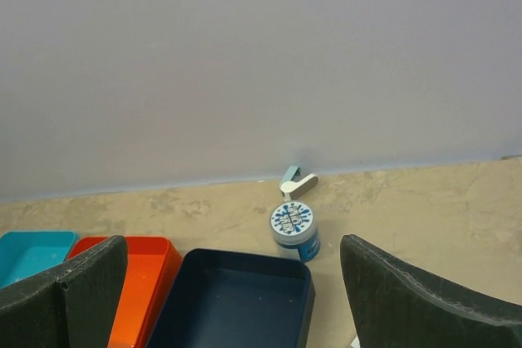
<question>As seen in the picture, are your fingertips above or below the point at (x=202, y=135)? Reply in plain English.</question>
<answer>In the picture, the fingertips are below the point at (x=202, y=135).</answer>
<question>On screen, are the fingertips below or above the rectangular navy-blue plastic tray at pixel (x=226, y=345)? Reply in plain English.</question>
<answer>The fingertips appear above the rectangular navy-blue plastic tray at pixel (x=226, y=345) in the picture.</answer>
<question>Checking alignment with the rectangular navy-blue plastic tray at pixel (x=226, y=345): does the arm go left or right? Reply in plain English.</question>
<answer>Relative to my fingers, the rectangular navy-blue plastic tray at pixel (x=226, y=345) is on my left.</answer>
